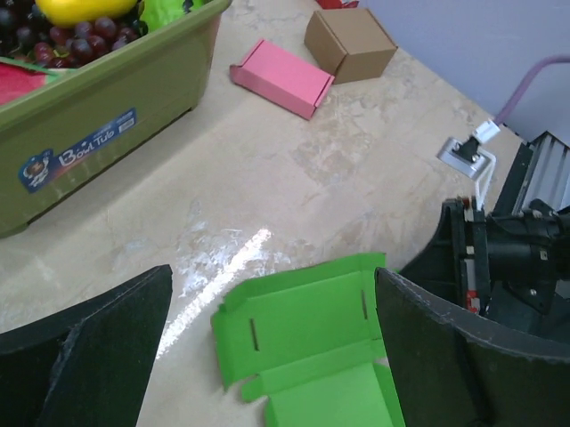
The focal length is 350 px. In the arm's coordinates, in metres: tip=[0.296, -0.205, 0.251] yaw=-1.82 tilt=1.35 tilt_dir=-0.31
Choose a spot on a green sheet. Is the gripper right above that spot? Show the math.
Green sheet: pixel (299, 329)
Going straight down, the gripper lands at: (226, 346)
Offset right in the image ~ 0.073 m
Offset up in the image ~ 0.018 m
Image right, in the arm's axes = (cos(yaw), sin(yaw)) = (cos(-1.82), sin(-1.82)) = (-0.247, -0.969)
Image up, in the arm's axes = (-sin(yaw), cos(yaw)) = (0.969, -0.247)
Move = offset right * image right + offset up * image up = 0.073 * (-0.247, -0.969) + 0.018 * (0.969, -0.247) = (-0.001, -0.075) m
Target = tip + move = (0.296, -0.205) + (-0.001, -0.075) = (0.295, -0.280) m
Distance to move = sqrt((-0.001)**2 + (-0.075)**2) = 0.075 m
Lined up (within 0.02 m)? 0.075 >= 0.02, so no
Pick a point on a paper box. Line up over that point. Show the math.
Paper box: pixel (270, 71)
Going straight down, the gripper lands at: (226, 346)
Offset right in the image ~ 0.031 m
Offset up in the image ~ 0.380 m
Image right, in the arm's axes = (cos(yaw), sin(yaw)) = (cos(-1.82), sin(-1.82)) = (-0.247, -0.969)
Image up, in the arm's axes = (-sin(yaw), cos(yaw)) = (0.969, -0.247)
Move = offset right * image right + offset up * image up = 0.031 * (-0.247, -0.969) + 0.380 * (0.969, -0.247) = (0.361, -0.124) m
Target = tip + move = (0.296, -0.205) + (0.361, -0.124) = (0.657, -0.329) m
Distance to move = sqrt(0.361**2 + (-0.124)**2) = 0.382 m
Lined up already (within 0.02 m)? 0.382 >= 0.02, so no
